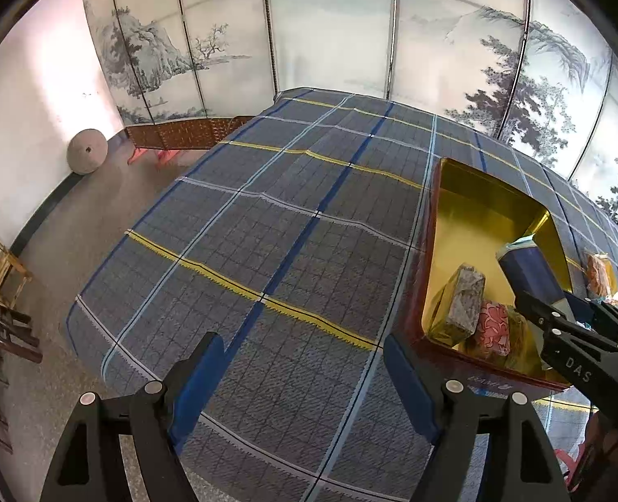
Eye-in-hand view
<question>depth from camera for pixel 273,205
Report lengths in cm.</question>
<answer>27.3 cm</answer>
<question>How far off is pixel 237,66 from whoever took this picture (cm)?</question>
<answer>92.6 cm</answer>
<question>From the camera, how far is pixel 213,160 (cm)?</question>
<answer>34.4 cm</answer>
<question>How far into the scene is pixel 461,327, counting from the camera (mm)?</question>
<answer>147 mm</answer>
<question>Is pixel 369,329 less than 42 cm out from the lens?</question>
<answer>yes</answer>
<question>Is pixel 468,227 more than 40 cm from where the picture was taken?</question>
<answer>no</answer>
